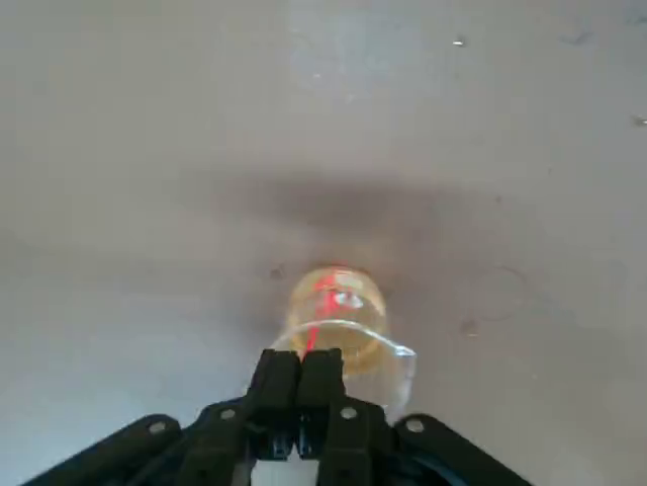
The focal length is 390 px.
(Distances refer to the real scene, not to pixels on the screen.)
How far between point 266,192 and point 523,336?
216 millimetres

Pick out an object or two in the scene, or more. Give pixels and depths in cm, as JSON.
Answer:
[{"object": "solution", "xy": [366, 306], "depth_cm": 23.0}]

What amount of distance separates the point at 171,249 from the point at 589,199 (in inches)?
11.51

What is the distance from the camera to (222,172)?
26.7 centimetres

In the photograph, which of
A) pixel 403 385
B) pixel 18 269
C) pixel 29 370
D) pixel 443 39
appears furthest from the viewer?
pixel 29 370

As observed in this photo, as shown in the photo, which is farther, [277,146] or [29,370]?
[29,370]

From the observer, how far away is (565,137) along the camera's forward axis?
0.248 m

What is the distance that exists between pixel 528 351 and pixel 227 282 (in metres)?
0.232

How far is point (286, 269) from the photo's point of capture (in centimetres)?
28.5

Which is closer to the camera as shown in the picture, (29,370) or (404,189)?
(404,189)

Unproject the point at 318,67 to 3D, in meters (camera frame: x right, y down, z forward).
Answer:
(-0.005, -0.113, 0.244)

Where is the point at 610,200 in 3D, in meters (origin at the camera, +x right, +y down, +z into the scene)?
(0.189, -0.031, 0.258)

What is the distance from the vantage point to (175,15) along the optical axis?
24.0cm

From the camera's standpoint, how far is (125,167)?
0.885 ft

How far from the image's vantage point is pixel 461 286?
281 mm

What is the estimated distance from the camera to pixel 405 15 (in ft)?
0.765

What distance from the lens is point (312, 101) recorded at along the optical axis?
25.0cm

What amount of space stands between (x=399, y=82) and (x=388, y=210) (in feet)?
0.267
